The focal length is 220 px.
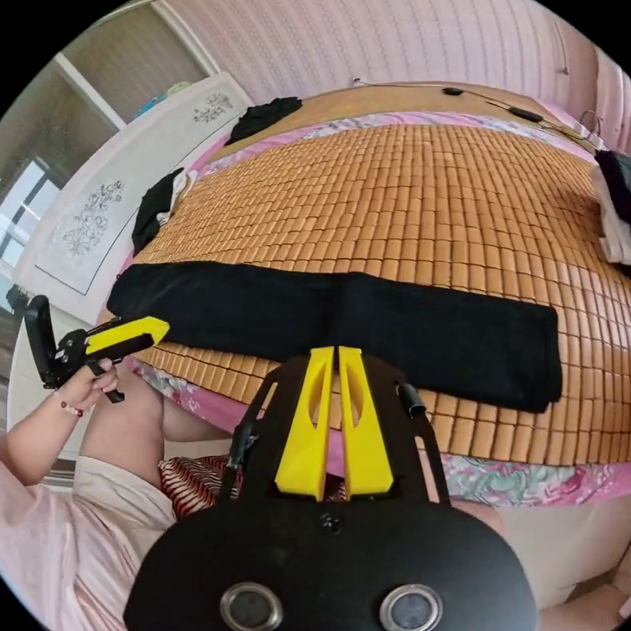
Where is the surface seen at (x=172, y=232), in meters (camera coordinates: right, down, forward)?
(-0.549, -0.335, 0.753)

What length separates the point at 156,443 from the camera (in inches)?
14.57

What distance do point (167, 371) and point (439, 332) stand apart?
51.0cm

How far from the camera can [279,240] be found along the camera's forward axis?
1.446ft

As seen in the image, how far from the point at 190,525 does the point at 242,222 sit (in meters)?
0.60

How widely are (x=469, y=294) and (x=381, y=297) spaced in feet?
0.39

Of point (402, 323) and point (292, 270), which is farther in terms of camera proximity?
point (292, 270)

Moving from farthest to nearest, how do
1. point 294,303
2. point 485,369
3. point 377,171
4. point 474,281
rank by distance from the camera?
1. point 377,171
2. point 294,303
3. point 474,281
4. point 485,369

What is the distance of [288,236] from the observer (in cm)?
44.0

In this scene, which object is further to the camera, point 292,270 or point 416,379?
point 292,270

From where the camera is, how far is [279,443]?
6.4cm

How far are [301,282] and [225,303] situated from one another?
0.15m

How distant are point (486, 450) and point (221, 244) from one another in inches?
25.13

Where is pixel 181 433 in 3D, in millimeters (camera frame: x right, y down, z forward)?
(-365, 296, 483)

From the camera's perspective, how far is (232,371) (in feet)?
1.11

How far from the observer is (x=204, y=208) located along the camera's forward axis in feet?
2.33

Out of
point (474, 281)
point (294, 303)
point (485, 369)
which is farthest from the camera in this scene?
point (294, 303)

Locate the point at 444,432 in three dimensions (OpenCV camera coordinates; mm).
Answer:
(138, 122, 192)

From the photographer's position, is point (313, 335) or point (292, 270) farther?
point (292, 270)

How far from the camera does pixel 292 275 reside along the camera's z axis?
37.5cm

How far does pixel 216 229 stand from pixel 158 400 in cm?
47.5

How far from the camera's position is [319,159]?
1.883 ft

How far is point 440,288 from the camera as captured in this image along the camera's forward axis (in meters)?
0.27
